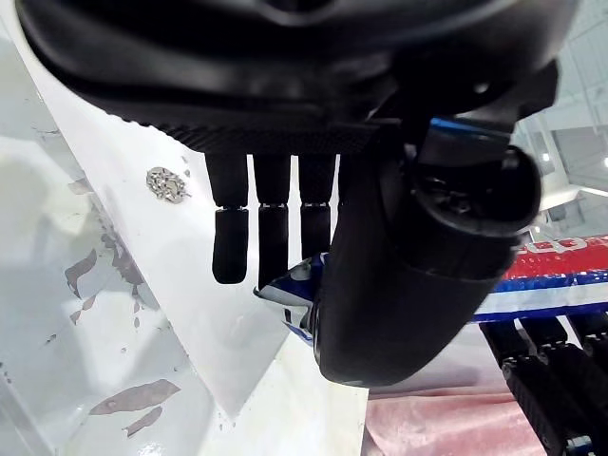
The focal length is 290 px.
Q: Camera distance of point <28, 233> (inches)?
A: 5.2 inches
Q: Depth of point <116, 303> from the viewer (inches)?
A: 6.0 inches
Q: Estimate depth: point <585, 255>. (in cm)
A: 11.3 centimetres
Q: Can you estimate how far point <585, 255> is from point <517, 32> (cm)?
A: 11.5 centimetres
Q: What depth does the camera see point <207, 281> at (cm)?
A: 33.7 centimetres
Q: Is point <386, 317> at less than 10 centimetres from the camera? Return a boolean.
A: true
